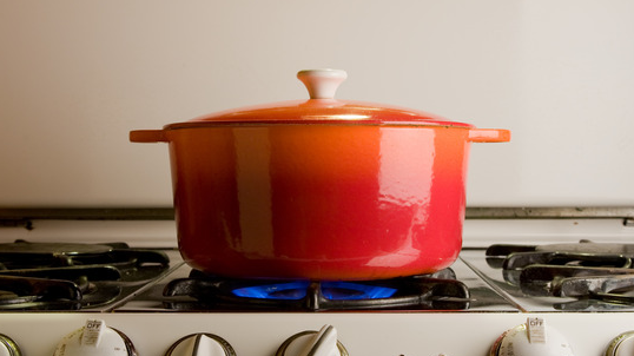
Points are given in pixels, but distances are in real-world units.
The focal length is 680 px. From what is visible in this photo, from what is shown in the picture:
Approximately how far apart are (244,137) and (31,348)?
230 mm

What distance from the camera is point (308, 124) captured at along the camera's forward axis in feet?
1.83

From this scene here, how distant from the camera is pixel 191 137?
1.98 feet

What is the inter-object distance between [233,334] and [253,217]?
0.35ft

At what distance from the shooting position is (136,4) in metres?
0.98

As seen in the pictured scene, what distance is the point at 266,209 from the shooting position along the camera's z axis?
575 millimetres

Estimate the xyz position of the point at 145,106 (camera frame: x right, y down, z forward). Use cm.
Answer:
(-25, -10, 99)

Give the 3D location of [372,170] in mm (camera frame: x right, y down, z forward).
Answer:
(47, -7, 571)

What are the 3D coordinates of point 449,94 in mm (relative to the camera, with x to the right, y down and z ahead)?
(191, -119, 973)

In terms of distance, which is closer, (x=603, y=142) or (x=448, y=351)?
(x=448, y=351)

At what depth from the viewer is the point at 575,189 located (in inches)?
37.8

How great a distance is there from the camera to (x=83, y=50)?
3.24 ft

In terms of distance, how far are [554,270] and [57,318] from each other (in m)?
0.44

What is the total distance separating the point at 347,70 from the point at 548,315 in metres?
0.55

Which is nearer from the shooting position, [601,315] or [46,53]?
[601,315]

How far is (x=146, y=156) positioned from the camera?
0.98 m

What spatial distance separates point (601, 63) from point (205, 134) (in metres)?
0.64

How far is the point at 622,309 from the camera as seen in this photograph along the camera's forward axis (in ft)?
1.76

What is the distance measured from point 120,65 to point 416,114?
0.55 m

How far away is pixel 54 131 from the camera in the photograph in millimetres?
990

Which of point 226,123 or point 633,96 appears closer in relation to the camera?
point 226,123
